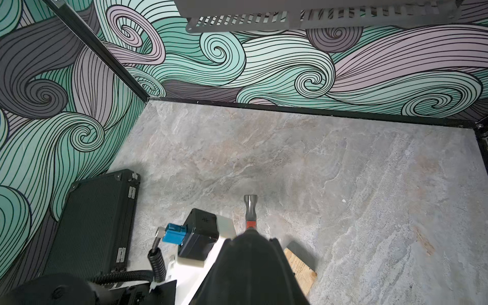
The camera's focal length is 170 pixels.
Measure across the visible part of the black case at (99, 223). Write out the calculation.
Actual span: about 21.8 cm
Endpoints: (60, 217), (131, 229)
Span in pixels = sqrt((131 - 60)^2 + (229 - 217)^2) = 72 px
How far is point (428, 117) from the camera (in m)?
0.523
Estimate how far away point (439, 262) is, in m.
0.368
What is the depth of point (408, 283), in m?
0.363
